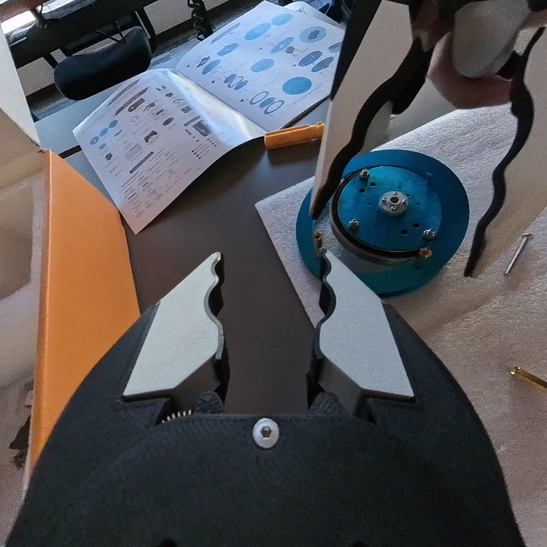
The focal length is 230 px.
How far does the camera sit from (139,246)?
252 mm

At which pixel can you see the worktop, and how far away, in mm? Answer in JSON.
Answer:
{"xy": [251, 222], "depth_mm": 234}

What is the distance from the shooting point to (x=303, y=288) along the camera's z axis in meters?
0.19

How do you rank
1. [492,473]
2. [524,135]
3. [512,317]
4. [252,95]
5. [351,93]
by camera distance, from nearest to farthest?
[492,473] → [524,135] → [351,93] → [512,317] → [252,95]

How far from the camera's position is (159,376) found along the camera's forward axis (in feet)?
0.22

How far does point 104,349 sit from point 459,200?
0.853 feet

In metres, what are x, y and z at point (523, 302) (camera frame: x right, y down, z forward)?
(0.166, 0.019, 0.152)

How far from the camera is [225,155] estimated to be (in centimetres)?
28.8

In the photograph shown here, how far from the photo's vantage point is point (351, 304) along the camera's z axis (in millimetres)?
91

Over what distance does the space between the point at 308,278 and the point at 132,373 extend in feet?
0.48

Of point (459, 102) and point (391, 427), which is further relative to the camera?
point (459, 102)

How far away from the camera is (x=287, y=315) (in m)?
0.18

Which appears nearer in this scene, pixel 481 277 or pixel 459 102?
pixel 459 102

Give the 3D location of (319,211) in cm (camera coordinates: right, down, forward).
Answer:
(3.1, -4.2, 15.5)

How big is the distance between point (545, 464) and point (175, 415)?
188 mm

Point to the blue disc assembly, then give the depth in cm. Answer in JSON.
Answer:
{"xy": [384, 213], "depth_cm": 17.4}

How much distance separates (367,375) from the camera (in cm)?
6.6

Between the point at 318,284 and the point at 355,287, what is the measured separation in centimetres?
8.7

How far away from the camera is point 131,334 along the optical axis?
0.260 ft
